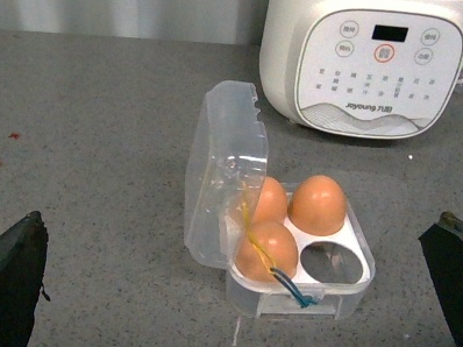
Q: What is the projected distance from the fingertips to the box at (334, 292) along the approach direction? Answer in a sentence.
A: The axial distance from the jaws to the box at (334, 292) is 0.132 metres.
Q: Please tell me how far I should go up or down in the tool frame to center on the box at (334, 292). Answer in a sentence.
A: The gripper's vertical error to the box at (334, 292), expressed in its own frame, is 0.173 metres down.
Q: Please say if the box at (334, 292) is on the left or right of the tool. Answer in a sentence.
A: To bring the tool in line with the box at (334, 292), nudge it right.
